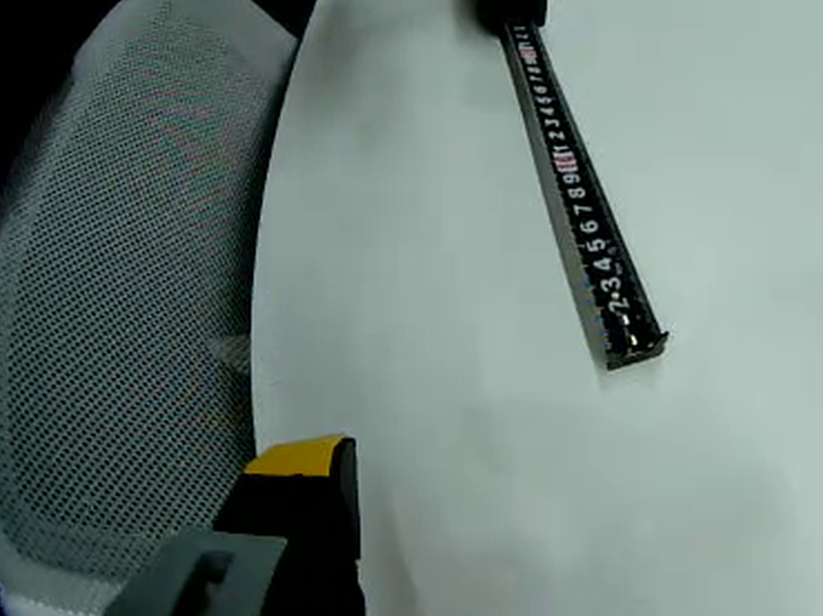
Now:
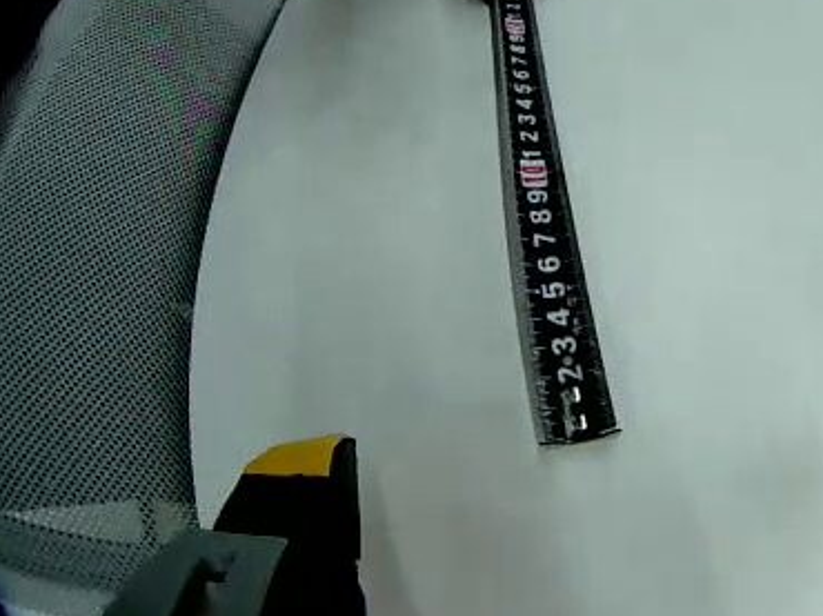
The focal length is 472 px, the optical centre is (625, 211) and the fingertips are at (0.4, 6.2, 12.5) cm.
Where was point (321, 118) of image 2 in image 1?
[347, 147]
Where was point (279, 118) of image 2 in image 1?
[308, 149]
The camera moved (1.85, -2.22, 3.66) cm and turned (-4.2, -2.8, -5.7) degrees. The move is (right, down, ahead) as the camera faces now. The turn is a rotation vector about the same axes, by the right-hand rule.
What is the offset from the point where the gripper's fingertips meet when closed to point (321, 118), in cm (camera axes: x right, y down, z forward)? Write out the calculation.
Match in image 1: (347, 147)
Lens distortion: too large to triangulate
Depth by eye ≈ 20.7 cm
Right of the camera ≈ -16.0 cm
Down from the camera ≈ -4.9 cm
Offset = (right, down, depth) - fingertips = (-16.0, -4.9, 20.7) - (0.4, 6.2, 12.5) = (-16.4, -11.1, 8.2) cm
Between the fingers? no
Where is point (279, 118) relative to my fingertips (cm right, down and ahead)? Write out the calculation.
Match in image 1: (308, 149)
Lens distortion: too large to triangulate
Depth by eye ≈ 20.9 cm
Right of the camera ≈ -19.5 cm
Down from the camera ≈ -5.2 cm
Offset = (right, down, depth) - fingertips = (-19.5, -5.2, 20.9) - (0.4, 6.2, 12.5) = (-19.9, -11.4, 8.4) cm
Between the fingers? no
